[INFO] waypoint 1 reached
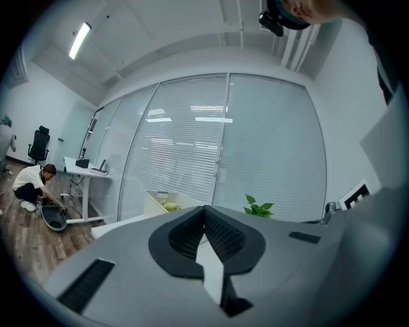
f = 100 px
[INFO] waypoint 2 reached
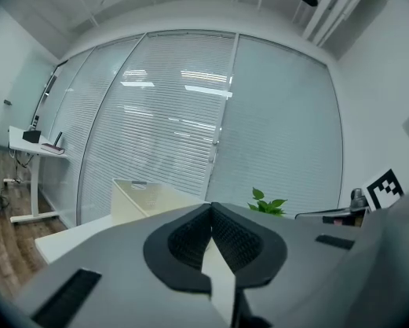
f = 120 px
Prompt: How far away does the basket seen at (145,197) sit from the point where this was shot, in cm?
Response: 51.5

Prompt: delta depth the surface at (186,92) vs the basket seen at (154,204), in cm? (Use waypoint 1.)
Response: 71.8

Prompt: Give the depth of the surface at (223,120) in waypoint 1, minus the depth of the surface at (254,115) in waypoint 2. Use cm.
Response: 14.0

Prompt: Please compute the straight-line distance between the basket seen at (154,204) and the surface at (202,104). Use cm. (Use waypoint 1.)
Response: 101.0

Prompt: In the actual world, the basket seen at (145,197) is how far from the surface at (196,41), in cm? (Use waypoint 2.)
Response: 137.5

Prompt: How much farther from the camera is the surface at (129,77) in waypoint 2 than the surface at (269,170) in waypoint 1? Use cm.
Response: 13.0

